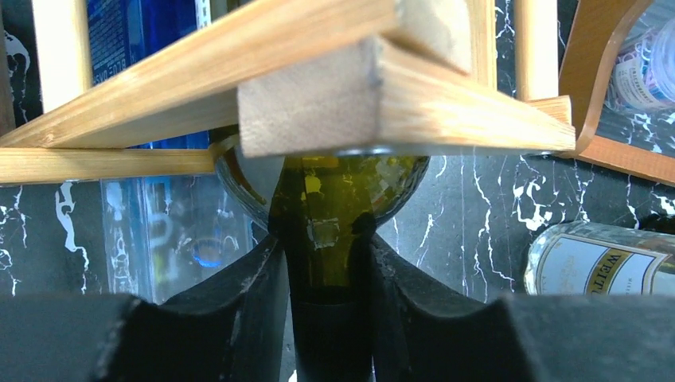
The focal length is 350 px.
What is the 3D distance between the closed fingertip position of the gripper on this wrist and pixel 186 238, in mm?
155

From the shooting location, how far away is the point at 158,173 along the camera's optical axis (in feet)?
0.381

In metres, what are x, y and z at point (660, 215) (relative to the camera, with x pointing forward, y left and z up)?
(0.297, -0.287, -0.018)

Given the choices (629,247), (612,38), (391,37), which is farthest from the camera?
(612,38)

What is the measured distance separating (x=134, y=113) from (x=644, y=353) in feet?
0.262

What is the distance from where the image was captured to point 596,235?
23.8cm

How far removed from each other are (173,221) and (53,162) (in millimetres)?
175

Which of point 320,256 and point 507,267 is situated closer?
point 320,256

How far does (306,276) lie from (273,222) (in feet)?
0.069

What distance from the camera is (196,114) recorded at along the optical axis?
0.065 m

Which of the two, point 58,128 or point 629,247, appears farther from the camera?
point 629,247

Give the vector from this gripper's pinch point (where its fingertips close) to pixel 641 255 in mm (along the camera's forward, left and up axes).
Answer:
(49, -184, -18)

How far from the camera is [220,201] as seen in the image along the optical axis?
261mm

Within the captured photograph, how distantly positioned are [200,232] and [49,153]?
0.176 meters

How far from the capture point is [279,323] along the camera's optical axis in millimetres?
110

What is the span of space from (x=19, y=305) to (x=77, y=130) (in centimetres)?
5.9

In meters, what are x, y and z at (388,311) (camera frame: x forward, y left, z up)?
(0.081, -0.014, -0.028)

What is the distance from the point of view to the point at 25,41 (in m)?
0.242

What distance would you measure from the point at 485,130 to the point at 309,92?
0.034m

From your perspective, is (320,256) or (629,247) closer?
(320,256)

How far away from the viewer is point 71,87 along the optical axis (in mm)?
99

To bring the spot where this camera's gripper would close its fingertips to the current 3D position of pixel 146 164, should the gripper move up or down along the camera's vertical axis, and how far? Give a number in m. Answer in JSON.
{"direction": "up", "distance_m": 0.027}

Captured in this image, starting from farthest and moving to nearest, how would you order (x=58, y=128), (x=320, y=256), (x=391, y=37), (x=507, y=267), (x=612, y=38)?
1. (x=507, y=267)
2. (x=612, y=38)
3. (x=320, y=256)
4. (x=58, y=128)
5. (x=391, y=37)

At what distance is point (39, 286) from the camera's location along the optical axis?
252 mm

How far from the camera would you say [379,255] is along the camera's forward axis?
110mm

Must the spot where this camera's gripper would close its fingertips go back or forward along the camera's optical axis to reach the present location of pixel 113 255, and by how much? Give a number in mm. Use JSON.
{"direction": "forward", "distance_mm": 107}

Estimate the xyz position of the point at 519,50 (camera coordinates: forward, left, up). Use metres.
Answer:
(0.116, -0.064, 0.049)
